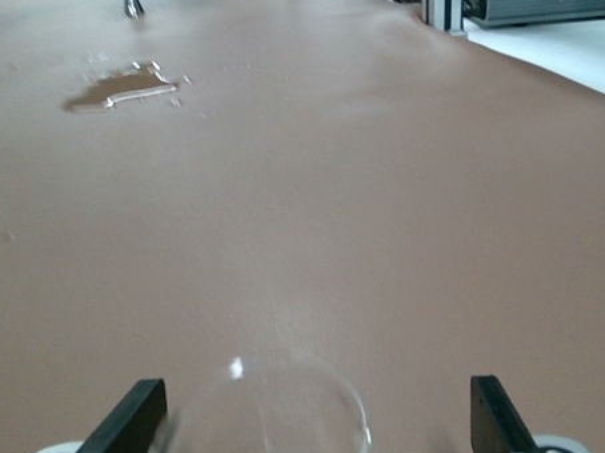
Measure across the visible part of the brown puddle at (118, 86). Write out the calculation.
True span ~ 10.4 cm
Endpoints: (67, 100), (161, 75)
Span in pixels = sqrt((161 - 67)**2 + (100 - 75)**2) = 97 px
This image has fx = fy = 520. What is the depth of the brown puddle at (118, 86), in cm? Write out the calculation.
Depth = focal length * true span / span in pixels = 520 * 10.4 / 97 = 55.8 cm
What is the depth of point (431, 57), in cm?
58.4
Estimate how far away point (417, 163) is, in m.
0.366
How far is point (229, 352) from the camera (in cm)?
22.4
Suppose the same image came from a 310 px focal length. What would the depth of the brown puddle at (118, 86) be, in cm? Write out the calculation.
Depth = focal length * true span / span in pixels = 310 * 10.4 / 97 = 33.2 cm
